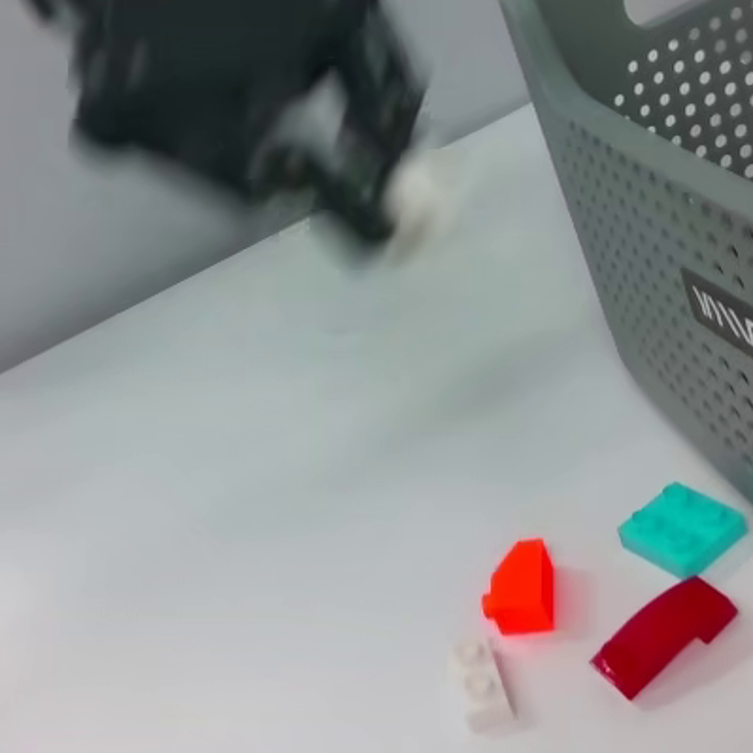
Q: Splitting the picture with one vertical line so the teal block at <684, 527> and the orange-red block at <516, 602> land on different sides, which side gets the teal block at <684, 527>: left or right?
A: right
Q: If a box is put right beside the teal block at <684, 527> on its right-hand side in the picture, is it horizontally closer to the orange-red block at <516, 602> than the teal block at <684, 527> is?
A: no
